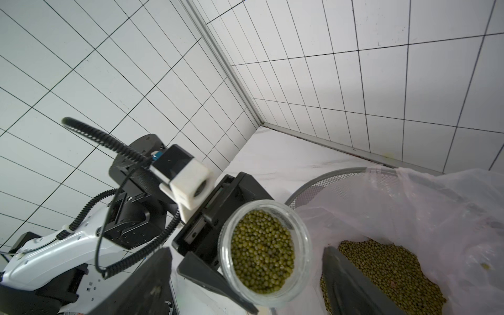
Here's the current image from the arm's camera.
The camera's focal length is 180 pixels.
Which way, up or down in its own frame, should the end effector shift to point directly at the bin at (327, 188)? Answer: Shift down.
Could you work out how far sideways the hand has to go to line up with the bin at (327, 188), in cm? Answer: Approximately 12.4 centimeters right.
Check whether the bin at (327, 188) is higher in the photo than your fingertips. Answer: Yes.
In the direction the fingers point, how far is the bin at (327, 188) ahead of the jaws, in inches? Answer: 6.2 inches along the approach axis.
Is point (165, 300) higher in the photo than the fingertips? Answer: No.
